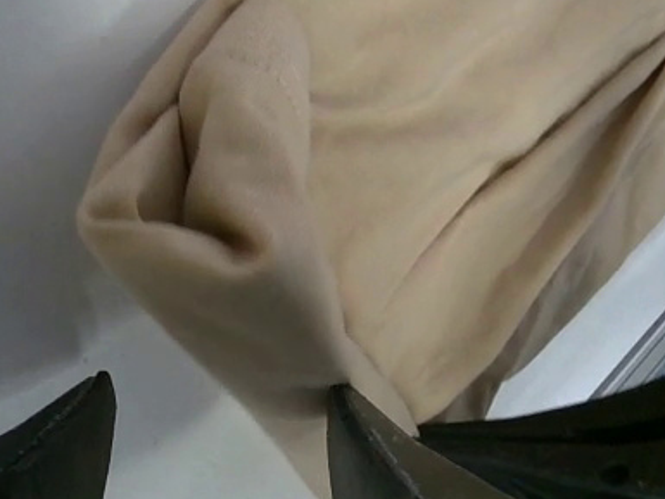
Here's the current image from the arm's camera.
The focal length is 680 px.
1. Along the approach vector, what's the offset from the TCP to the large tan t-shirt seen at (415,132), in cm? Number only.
8.0
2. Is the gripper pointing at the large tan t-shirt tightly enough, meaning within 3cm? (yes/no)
No.
